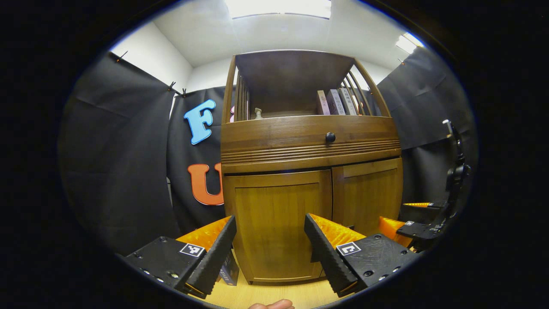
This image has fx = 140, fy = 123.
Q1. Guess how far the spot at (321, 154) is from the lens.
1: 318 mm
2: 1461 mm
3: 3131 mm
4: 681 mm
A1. 1

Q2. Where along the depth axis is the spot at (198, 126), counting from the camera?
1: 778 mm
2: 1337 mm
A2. 1

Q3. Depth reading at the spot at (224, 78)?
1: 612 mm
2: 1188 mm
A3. 2

